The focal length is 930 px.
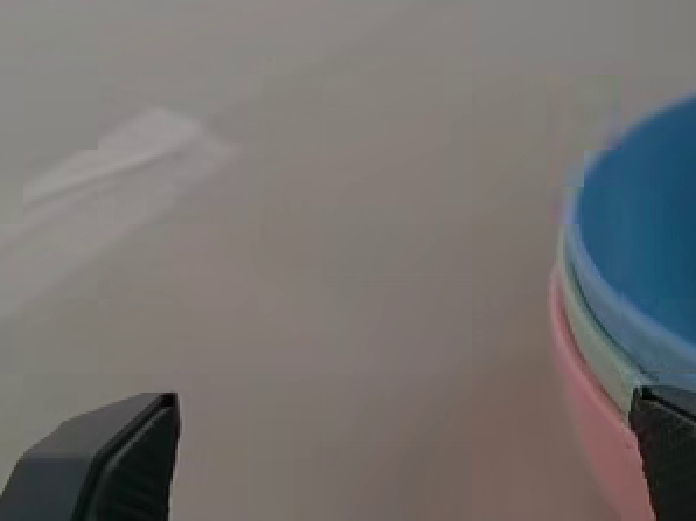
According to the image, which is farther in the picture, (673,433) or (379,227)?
(379,227)

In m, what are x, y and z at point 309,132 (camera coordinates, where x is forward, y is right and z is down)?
(0.391, -0.016, -0.053)

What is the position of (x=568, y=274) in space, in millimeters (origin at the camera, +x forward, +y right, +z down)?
(202, 48, 3)

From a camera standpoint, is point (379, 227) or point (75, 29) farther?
point (75, 29)

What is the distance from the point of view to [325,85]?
0.428 m

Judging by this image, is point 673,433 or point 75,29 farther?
point 75,29

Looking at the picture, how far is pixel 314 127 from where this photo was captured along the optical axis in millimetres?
393

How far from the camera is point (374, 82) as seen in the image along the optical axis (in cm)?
43.0

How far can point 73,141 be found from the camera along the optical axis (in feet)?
1.266

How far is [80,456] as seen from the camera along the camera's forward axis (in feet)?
0.253

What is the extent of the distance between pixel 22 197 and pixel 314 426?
0.170 metres

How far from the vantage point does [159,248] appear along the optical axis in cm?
31.9

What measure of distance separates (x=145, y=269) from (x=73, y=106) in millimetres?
138

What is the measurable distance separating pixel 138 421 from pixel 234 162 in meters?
0.287

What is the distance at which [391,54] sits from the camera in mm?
455

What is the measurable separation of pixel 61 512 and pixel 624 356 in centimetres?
13.5

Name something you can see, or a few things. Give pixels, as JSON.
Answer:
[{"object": "pink bowl", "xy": [617, 461]}]

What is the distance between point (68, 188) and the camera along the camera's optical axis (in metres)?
0.355
